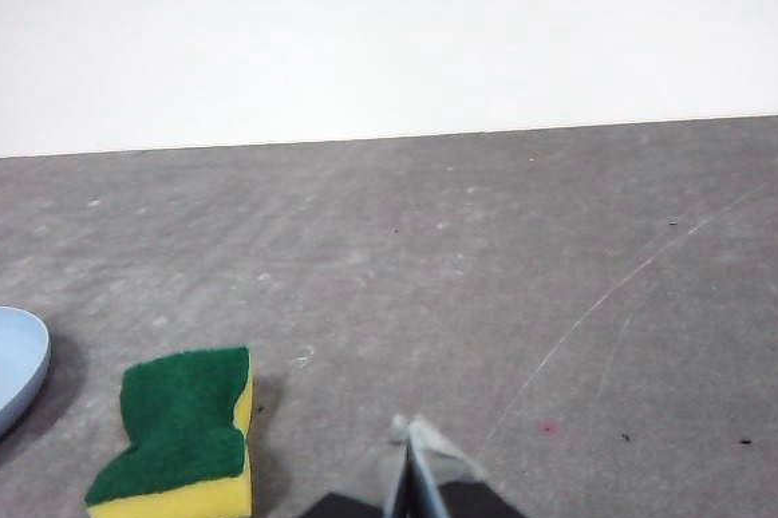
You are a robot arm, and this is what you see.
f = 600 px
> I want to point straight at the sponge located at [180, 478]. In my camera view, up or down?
down
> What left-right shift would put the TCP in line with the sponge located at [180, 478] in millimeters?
100 mm to the left
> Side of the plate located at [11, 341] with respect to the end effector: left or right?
left
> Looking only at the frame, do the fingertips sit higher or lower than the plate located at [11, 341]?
lower
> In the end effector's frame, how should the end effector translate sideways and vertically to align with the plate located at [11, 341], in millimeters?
271 mm to the left, 91 mm down
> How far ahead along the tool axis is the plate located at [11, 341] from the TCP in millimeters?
276 mm
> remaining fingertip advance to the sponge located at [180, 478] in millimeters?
115 mm
